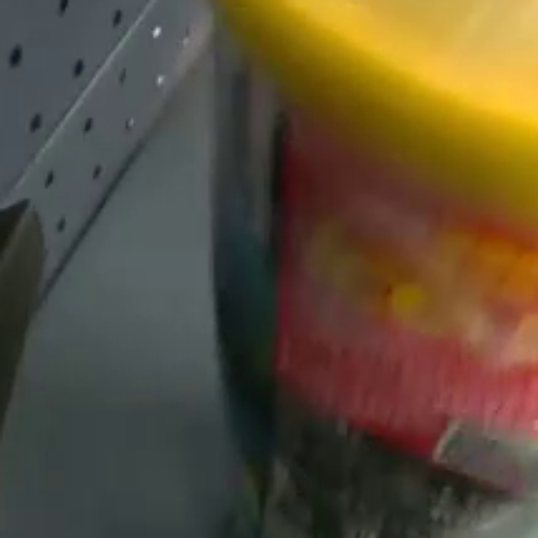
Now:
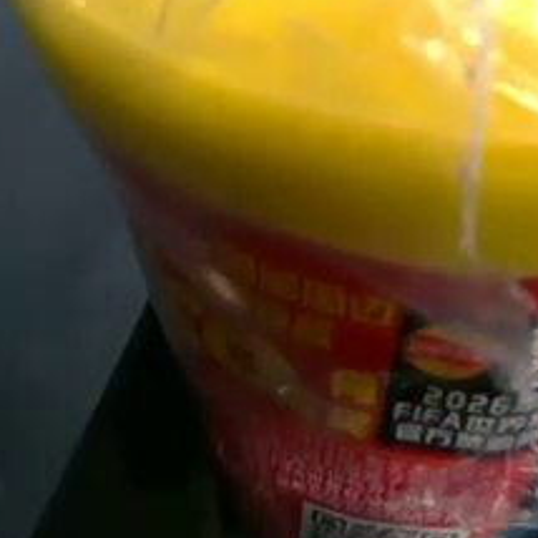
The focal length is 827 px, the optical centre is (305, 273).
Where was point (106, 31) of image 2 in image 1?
moved
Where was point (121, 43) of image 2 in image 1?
moved
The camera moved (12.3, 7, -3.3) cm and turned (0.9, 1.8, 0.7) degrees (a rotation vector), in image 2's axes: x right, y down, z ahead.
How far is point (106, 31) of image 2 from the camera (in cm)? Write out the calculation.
Match in image 1: it moved, so can't triangulate
Depth: about 5.0 cm
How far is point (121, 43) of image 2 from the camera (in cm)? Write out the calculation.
Match in image 1: it moved, so can't triangulate
Depth: about 4.9 cm
